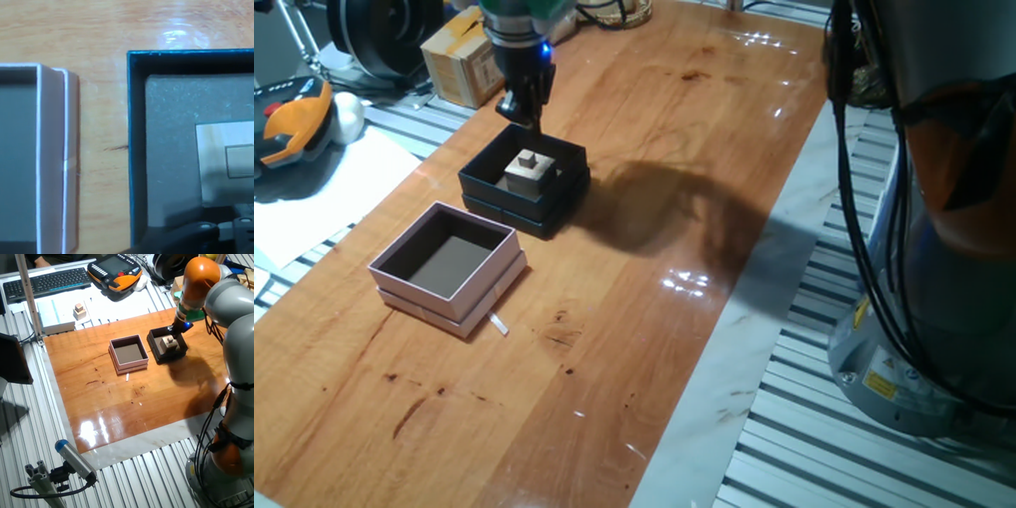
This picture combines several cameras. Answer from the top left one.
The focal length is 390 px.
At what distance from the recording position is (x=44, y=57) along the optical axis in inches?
14.33

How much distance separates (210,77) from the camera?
33.3 centimetres

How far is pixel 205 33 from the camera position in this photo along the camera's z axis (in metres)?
0.340

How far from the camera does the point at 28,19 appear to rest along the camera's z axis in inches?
14.40

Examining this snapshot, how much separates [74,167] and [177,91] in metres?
0.111

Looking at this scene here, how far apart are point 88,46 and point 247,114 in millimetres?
154

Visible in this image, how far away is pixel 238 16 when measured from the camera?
335 mm

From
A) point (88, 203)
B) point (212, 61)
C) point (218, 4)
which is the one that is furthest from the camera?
point (88, 203)

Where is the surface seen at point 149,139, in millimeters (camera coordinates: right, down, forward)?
(20, 11, 343)

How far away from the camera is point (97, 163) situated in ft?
1.174

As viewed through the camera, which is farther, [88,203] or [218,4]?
[88,203]

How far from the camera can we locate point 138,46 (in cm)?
35.0

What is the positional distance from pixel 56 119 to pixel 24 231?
0.381ft

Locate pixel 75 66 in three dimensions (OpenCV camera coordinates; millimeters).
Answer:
(-46, -54, 360)

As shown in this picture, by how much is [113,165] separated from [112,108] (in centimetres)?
5.2

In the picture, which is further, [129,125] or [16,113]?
[16,113]

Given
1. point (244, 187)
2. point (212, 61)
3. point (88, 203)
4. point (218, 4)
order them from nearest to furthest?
1. point (244, 187)
2. point (212, 61)
3. point (218, 4)
4. point (88, 203)

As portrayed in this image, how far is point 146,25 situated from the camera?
34.9cm

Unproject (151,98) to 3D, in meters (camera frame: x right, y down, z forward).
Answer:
(0.021, -0.025, 0.342)

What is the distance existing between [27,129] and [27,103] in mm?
23

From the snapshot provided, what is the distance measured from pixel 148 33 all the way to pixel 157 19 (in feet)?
0.050

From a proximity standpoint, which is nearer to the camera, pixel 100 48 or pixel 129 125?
pixel 129 125

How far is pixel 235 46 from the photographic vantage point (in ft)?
1.102
